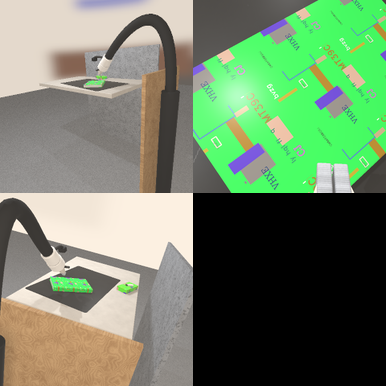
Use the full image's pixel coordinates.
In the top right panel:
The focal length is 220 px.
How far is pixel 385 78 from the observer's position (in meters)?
0.196

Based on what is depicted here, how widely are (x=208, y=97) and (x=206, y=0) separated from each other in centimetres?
10.7

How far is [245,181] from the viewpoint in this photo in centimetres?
16.2

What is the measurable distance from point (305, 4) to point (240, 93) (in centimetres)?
12.3

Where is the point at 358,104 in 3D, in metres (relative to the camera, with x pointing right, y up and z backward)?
(0.059, -0.007, -0.186)

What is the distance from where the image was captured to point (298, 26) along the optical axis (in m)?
0.202

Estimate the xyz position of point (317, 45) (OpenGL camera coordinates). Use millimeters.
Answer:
(25, 46, -199)

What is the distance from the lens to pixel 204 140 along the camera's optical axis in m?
0.167

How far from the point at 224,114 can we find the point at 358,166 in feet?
0.366

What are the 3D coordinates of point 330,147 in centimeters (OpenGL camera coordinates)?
(3.3, -4.0, -17.3)

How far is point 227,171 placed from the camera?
0.533 feet

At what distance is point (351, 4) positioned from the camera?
0.216 metres

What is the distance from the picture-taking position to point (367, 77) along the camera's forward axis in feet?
0.637

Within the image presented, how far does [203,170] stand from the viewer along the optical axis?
181 mm

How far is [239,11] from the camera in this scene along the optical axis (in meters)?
0.224
